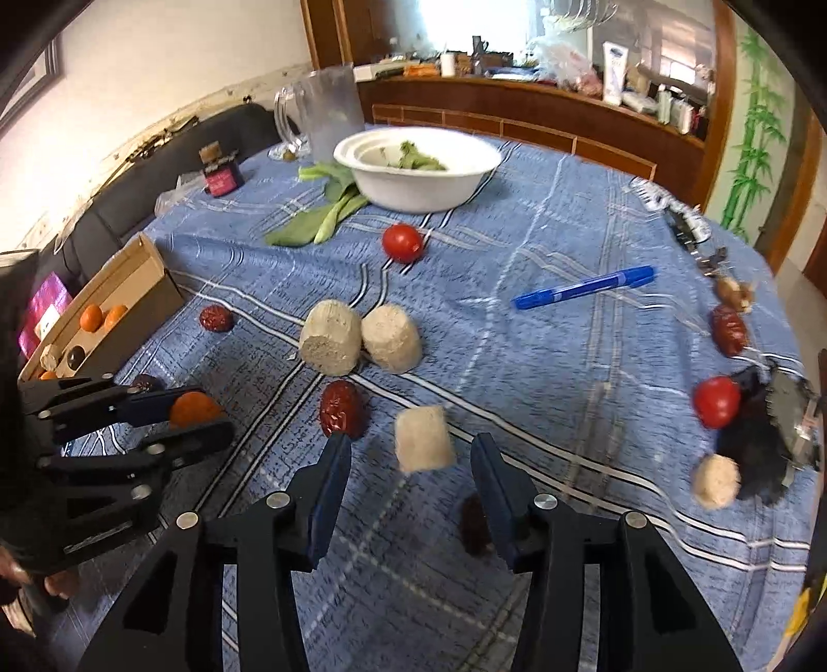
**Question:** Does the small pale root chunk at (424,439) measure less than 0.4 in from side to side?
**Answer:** no

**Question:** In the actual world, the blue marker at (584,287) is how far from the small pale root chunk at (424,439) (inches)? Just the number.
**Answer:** 6.1

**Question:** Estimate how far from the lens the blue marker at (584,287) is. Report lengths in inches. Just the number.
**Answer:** 7.4

